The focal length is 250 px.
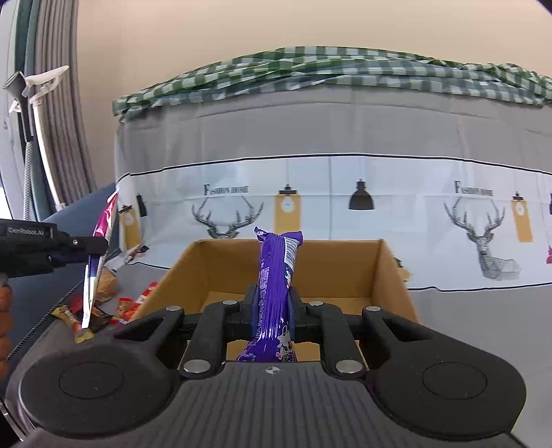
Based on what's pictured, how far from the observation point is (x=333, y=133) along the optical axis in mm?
536

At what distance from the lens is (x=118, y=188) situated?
0.58 m

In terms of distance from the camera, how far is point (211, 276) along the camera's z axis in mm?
403

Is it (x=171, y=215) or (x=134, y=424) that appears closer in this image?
(x=134, y=424)

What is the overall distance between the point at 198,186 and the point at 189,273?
0.33 meters

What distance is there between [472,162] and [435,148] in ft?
0.35

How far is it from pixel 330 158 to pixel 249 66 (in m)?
0.32

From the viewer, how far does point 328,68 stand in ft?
1.66

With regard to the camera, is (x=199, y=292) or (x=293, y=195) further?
(x=293, y=195)

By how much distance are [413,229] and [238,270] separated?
1.217ft

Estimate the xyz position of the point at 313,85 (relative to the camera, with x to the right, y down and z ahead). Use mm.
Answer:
(97, -330, 525)

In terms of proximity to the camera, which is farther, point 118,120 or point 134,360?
point 118,120

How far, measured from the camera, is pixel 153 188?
0.65 metres

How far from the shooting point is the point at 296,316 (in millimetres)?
96

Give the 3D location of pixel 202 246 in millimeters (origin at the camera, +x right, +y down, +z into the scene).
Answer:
(-103, 25, 376)

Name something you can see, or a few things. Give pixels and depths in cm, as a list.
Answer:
- sachet [105,224]: 24.3 cm
- purple snack bar [276,276]: 12.9 cm
- deer-print cover [344,220]: 54.3 cm

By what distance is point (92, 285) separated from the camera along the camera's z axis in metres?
0.22

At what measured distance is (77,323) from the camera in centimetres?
34.0
